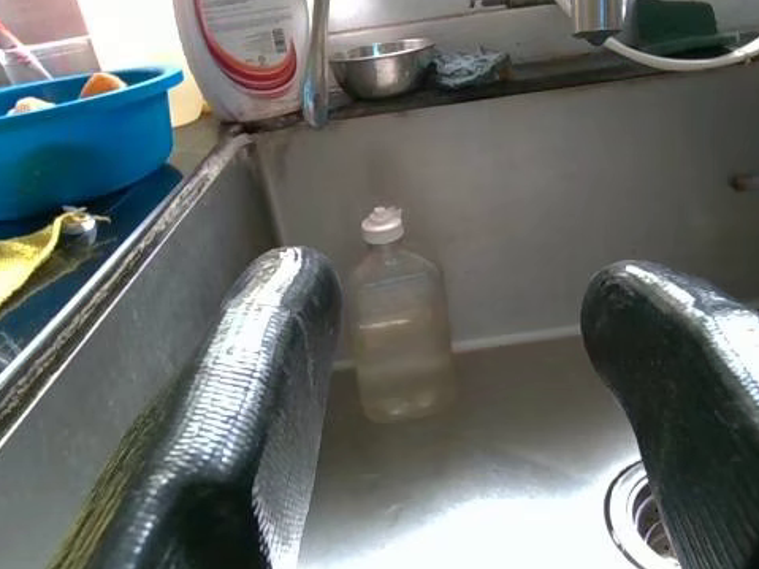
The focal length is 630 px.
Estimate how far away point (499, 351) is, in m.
0.583
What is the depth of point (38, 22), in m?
0.490
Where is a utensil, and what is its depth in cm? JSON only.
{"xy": [385, 70], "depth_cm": 47.8}
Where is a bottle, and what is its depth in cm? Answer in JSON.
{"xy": [396, 289], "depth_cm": 47.9}
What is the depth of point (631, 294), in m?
0.090
